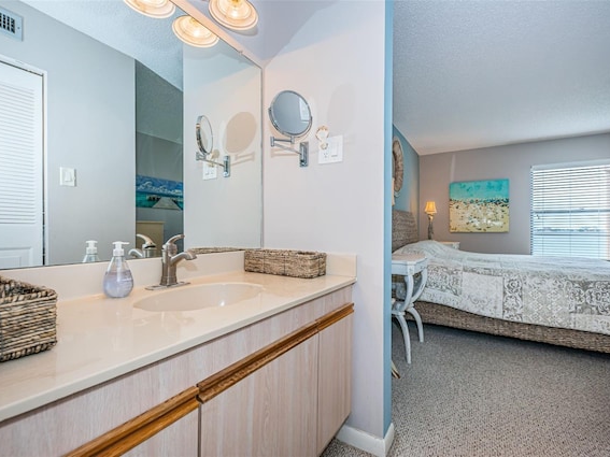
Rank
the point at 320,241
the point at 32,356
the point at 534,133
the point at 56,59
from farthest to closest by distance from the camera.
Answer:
the point at 534,133, the point at 320,241, the point at 56,59, the point at 32,356

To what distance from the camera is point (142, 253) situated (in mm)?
1229

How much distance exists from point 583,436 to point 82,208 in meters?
2.45

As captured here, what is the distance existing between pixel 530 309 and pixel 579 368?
1.56 ft

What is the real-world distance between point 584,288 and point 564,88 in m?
2.04

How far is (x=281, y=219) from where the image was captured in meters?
1.65

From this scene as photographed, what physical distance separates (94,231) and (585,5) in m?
3.06

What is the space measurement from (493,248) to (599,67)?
2.98 metres

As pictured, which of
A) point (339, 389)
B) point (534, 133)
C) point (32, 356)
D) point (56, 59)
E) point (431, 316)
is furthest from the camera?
point (534, 133)

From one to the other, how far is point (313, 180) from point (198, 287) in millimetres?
739

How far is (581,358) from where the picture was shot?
230 centimetres

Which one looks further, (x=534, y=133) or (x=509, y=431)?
(x=534, y=133)

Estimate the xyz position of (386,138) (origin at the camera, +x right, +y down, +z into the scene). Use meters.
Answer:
(0.37, -0.41, 1.35)

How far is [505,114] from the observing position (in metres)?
3.59

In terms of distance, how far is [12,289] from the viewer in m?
0.68

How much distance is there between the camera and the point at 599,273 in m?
2.34

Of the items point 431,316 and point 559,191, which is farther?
point 559,191

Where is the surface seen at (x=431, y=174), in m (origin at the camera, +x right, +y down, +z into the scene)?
(2.29, -0.97, 5.36)

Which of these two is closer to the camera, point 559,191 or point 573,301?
point 573,301

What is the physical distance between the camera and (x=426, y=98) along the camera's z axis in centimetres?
322

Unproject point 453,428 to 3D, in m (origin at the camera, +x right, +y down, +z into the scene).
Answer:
(0.76, 1.02, 1.52)

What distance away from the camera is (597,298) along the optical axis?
2.19m

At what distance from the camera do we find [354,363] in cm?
142
